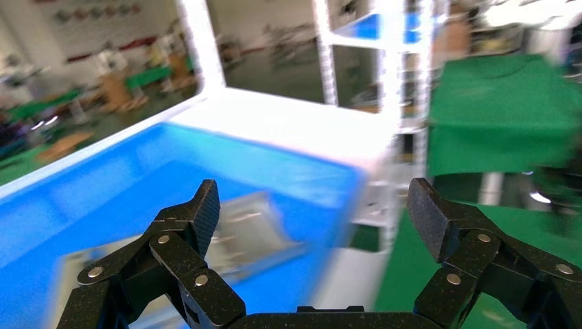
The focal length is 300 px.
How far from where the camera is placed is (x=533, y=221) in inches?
24.24
